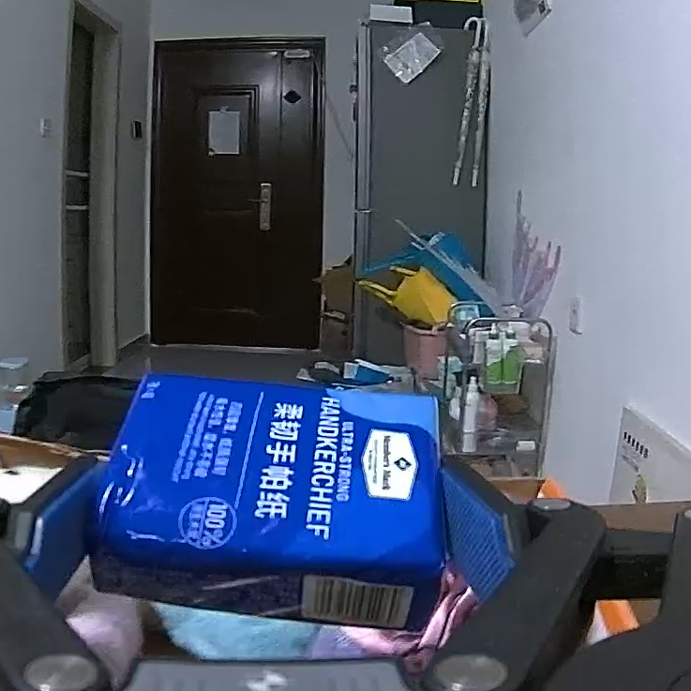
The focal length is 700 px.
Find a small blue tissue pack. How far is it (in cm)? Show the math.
Location: (248, 497)
Opposite edges: (103, 480), (441, 516)
Apparent size = √((441 - 103)² + (516 - 480)²) = 340 px
Real size ≈ 6.5 cm
Distance from the camera = focal length · real size / apparent size = 700 · 6.5 / 340 = 13.4 cm
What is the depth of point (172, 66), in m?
4.673
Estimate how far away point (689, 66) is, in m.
1.013
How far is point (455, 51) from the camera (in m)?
2.775
